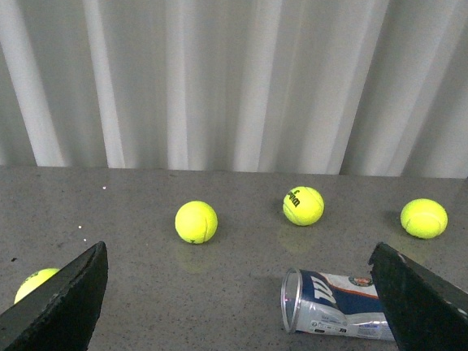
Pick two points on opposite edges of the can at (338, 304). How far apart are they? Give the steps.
Physical span: about 6.9 cm
Edge pixels: (336, 335), (341, 276)
Apparent span = sqrt((341 - 336)^2 + (335 - 276)^2) = 59 px
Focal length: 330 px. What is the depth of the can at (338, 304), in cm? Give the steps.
Depth = focal length * physical span / apparent span = 330 * 6.9 / 59 = 38.6 cm
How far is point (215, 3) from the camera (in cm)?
56.5
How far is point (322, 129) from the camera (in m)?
0.691
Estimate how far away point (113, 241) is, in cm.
51.7
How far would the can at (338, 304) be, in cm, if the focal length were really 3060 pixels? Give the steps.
Depth = focal length * physical span / apparent span = 3060 * 6.9 / 59 = 357.9 cm
